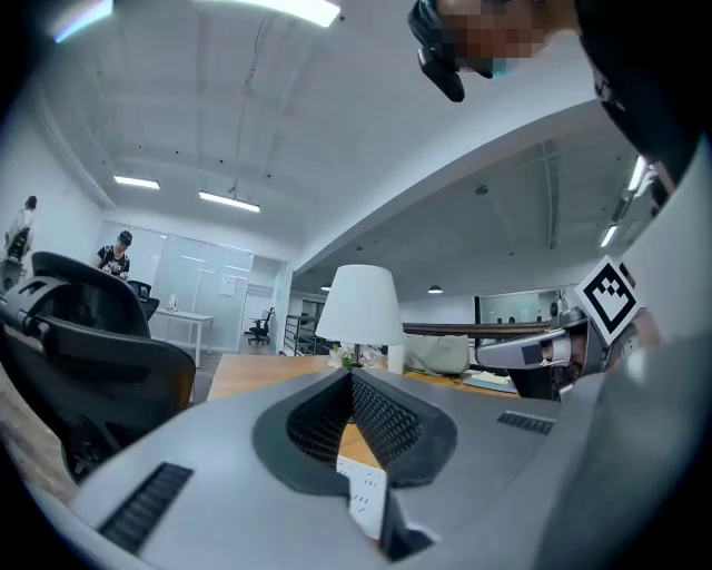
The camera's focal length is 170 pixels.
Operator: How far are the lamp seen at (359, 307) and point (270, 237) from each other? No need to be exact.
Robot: 15 ft.
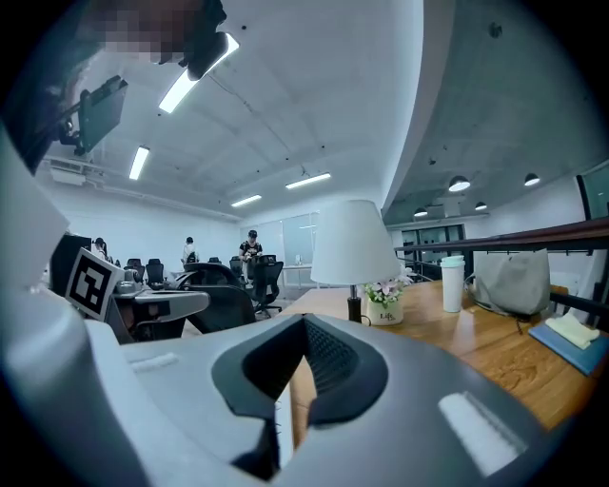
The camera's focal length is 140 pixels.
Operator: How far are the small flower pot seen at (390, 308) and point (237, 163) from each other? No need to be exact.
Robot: 15 ft.
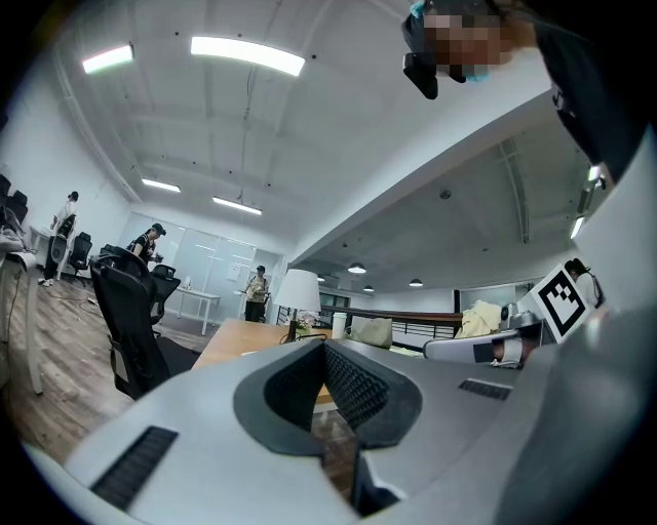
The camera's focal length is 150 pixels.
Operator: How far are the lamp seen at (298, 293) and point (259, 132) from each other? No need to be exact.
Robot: 11 ft.
